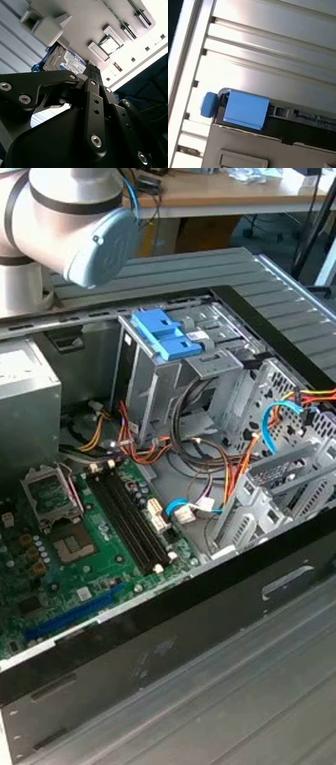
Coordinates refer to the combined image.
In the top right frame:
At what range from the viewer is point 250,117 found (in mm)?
184

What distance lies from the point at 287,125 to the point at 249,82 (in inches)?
6.54

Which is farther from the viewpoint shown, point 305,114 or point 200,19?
point 200,19

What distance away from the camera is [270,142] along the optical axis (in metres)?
0.332

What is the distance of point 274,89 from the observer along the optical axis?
0.346m

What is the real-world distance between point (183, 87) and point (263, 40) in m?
0.110

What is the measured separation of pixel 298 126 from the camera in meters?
0.187

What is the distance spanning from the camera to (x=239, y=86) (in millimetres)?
348

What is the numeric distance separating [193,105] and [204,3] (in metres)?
0.123

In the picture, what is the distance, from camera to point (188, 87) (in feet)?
1.144

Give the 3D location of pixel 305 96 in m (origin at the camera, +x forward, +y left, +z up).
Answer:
(0.344, -0.065, -0.016)

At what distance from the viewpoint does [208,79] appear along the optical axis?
0.351m

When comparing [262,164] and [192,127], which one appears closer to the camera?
[262,164]

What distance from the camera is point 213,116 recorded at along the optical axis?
188 millimetres

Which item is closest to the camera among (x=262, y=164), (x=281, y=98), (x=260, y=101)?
(x=260, y=101)

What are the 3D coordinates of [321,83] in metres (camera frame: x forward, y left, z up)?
(0.345, -0.084, 0.000)
